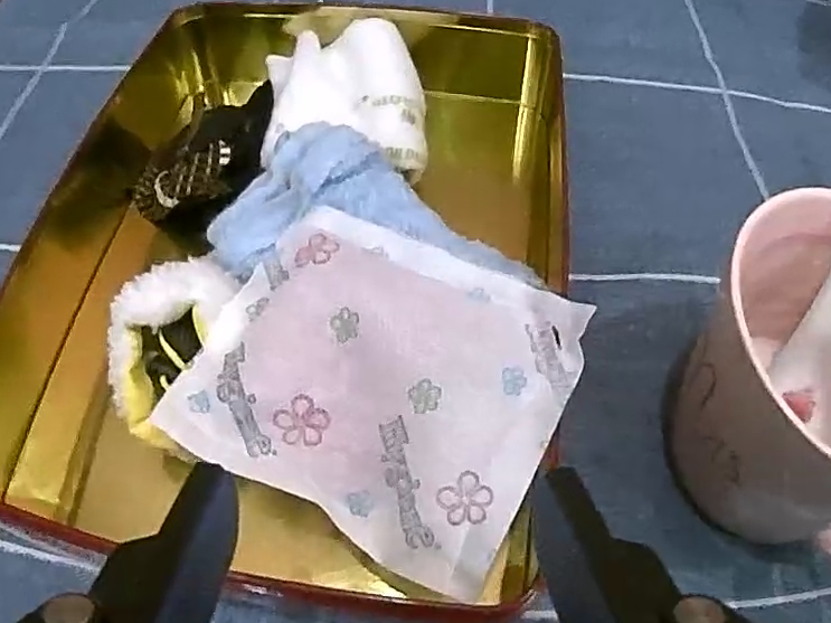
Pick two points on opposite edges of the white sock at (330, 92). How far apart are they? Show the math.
True size: about 6.1 cm
Edges: (271, 90), (424, 97)
Size in the image = sqrt((424 - 271)^2 + (97 - 90)^2) = 153 px
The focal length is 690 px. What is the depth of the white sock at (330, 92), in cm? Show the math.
Depth = focal length * true size / size in the image = 690 * 6.1 / 153 = 27.5 cm
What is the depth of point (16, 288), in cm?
20.7
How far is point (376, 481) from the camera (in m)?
0.17
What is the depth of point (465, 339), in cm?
17.7
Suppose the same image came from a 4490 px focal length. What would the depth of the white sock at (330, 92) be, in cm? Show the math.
Depth = focal length * true size / size in the image = 4490 * 6.1 / 153 = 179.0 cm
